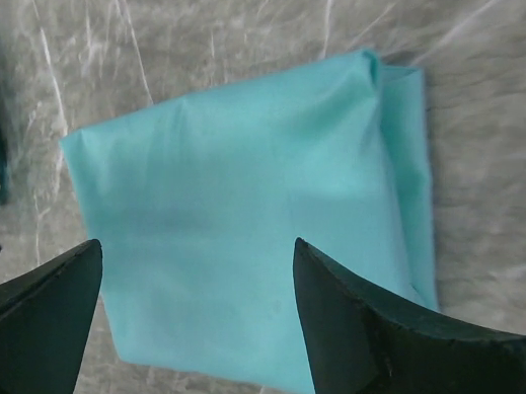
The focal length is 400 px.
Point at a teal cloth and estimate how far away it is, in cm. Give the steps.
Location: (200, 186)
Edges: (235, 84), (314, 390)
Apparent span = sqrt((314 - 235)^2 + (390 - 84)^2) = 316 px
Real span ≈ 18.5 cm
Distance = focal length * real span / apparent span = 400 * 18.5 / 316 = 23.4 cm
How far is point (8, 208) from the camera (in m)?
0.461
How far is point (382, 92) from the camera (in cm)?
19.1
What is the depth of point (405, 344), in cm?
6.2
